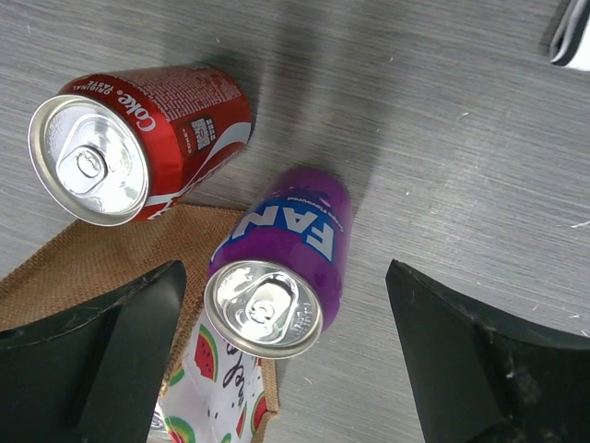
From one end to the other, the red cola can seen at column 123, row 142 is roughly 11.7 centimetres.
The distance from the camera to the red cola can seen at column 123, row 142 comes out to 13.7 centimetres.
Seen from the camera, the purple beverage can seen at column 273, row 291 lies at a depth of 15.2 centimetres.
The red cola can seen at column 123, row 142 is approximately 6.2 centimetres in width.
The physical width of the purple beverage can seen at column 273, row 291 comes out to 6.0 centimetres.
